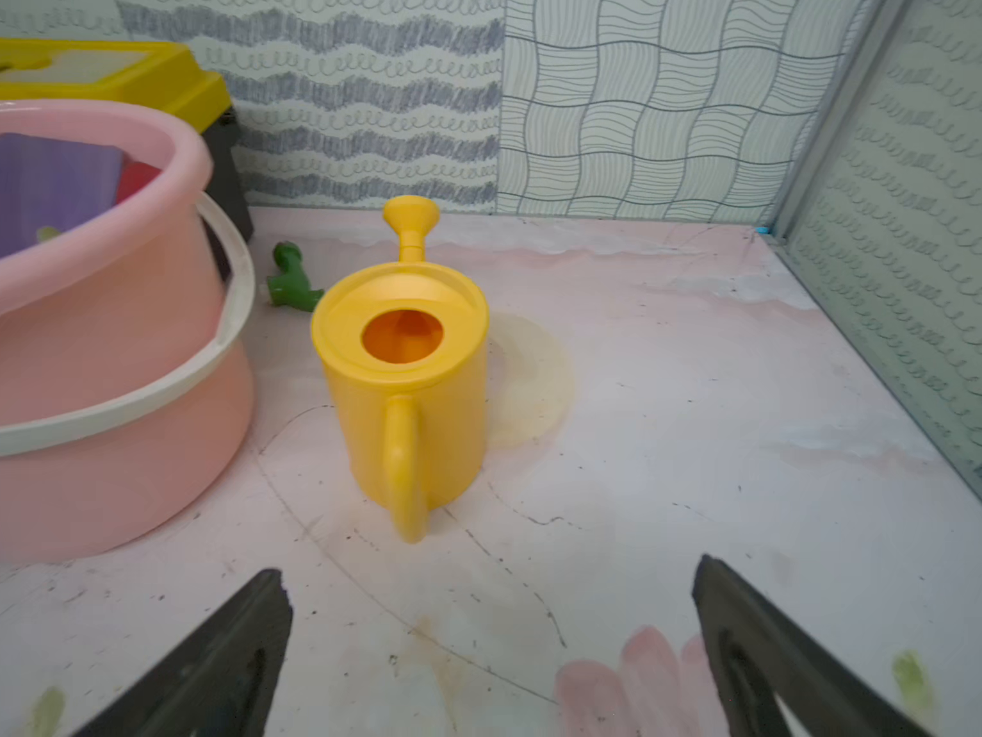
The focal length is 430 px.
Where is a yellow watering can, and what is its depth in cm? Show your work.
Location: (400, 318)
Endpoints: (331, 392), (486, 345)
Size in pixels = √((486 − 331)² + (392 − 345)²) = 162 px
True size ≈ 8.1 cm
Distance = focal length × true size / size in pixels = 430 × 8.1 / 162 = 21.5 cm
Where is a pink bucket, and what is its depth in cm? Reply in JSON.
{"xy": [67, 380], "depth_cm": 17.5}
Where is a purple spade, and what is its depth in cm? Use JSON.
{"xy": [50, 180], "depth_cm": 25.5}
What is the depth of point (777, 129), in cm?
53.2
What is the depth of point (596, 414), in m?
0.340
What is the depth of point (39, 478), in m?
0.192
